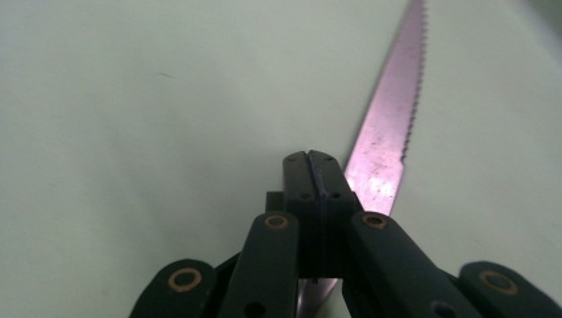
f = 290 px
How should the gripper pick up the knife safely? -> Grip it firmly by the handle if it can be reached, and keep the serrated edge away from people.
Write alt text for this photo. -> Close view of a black gripper above a serrated metal blade on a pale surface.
What's the camera's distance to the point at (133, 133)? A rough figure will do. Write numbers in words. -> twelve centimetres
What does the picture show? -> A black robot gripper is positioned over a shiny serrated knife lying on a plain pale surface.
